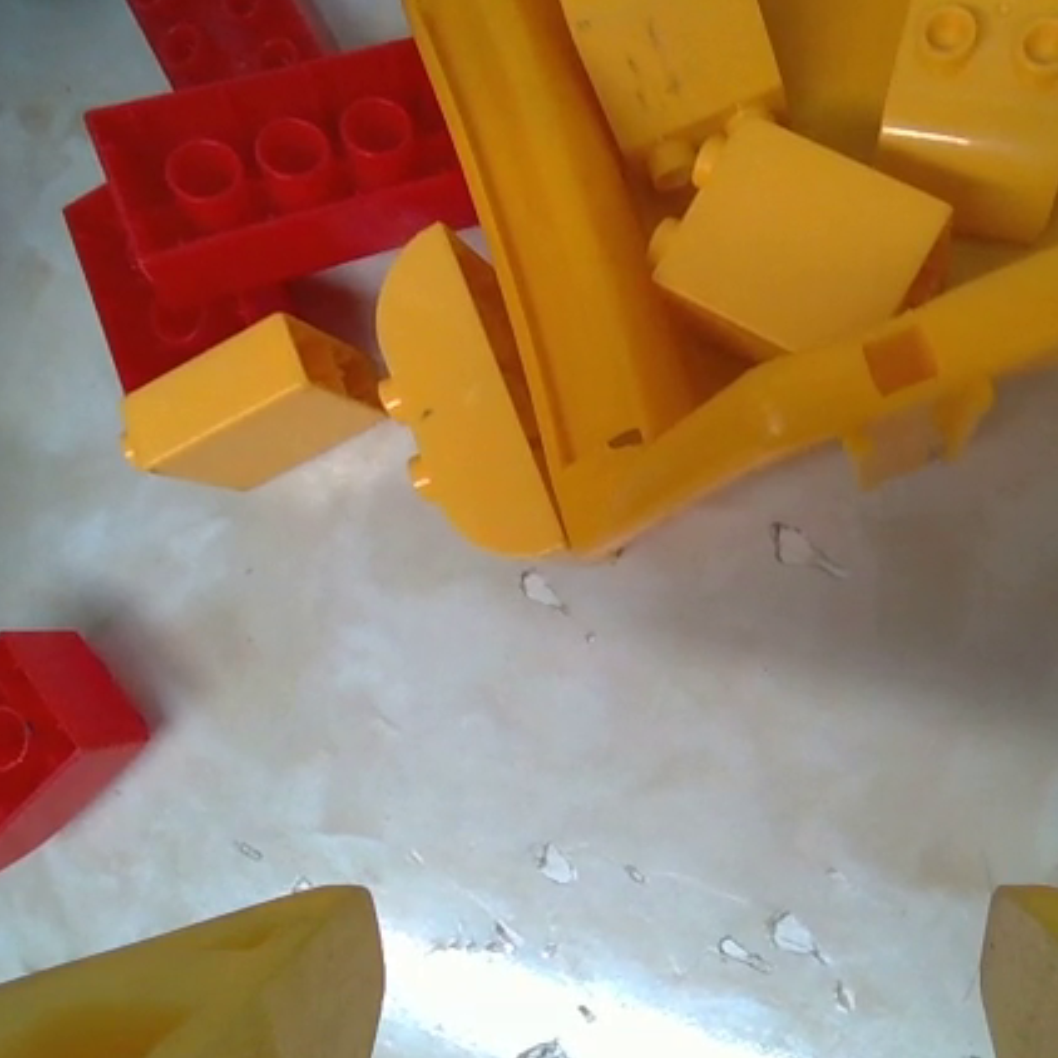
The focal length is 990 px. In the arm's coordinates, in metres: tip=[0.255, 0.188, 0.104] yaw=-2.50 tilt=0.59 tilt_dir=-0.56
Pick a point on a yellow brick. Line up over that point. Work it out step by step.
Yellow brick: at (1004, 23)
Where the gripper would land: (798, 794)
Offset right in the image ~ 0.040 m
Offset up in the image ~ 0.131 m
Image right, in the arm's axes = (cos(yaw), sin(yaw)) = (cos(-2.50), sin(-2.50)) = (-0.801, -0.598)
Image up, in the arm's axes = (-sin(yaw), cos(yaw)) = (0.598, -0.801)
Move = offset right * image right + offset up * image up = 0.040 * (-0.801, -0.598) + 0.131 * (0.598, -0.801) = (0.046, -0.129) m
Goal = tip + move = (0.255, 0.188) + (0.046, -0.129) = (0.301, 0.059) m
Length of the move = sqrt(0.046**2 + (-0.129)**2) = 0.137 m
Lined up already (within 0.02 m)? 0.137 >= 0.02, so no
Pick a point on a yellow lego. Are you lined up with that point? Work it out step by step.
Yellow lego: at (279, 394)
Where the gripper would land: (798, 794)
Offset right in the image ~ -0.089 m
Offset up in the image ~ 0.074 m
Image right, in the arm's axes = (cos(yaw), sin(yaw)) = (cos(-2.50), sin(-2.50)) = (-0.801, -0.598)
Image up, in the arm's axes = (-sin(yaw), cos(yaw)) = (0.598, -0.801)
Move = offset right * image right + offset up * image up = -0.089 * (-0.801, -0.598) + 0.074 * (0.598, -0.801) = (0.116, -0.006) m
Goal = tip + move = (0.255, 0.188) + (0.116, -0.006) = (0.371, 0.182) m
Length of the move = sqrt(0.116**2 + (-0.006)**2) = 0.116 m
Lined up (within 0.02 m)? 0.116 >= 0.02, so no
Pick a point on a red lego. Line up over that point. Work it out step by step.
Red lego: at (33, 728)
Where the gripper would land: (798, 794)
Offset right in the image ~ -0.150 m
Offset up in the image ~ 0.011 m
Image right, in the arm's axes = (cos(yaw), sin(yaw)) = (cos(-2.50), sin(-2.50)) = (-0.801, -0.598)
Image up, in the arm's axes = (-sin(yaw), cos(yaw)) = (0.598, -0.801)
Move = offset right * image right + offset up * image up = -0.150 * (-0.801, -0.598) + 0.011 * (0.598, -0.801) = (0.127, 0.081) m
Goal = tip + move = (0.255, 0.188) + (0.127, 0.081) = (0.382, 0.269) m
Length of the move = sqrt(0.127**2 + 0.081**2) = 0.151 m
Lined up already (within 0.02 m)? 0.151 >= 0.02, so no
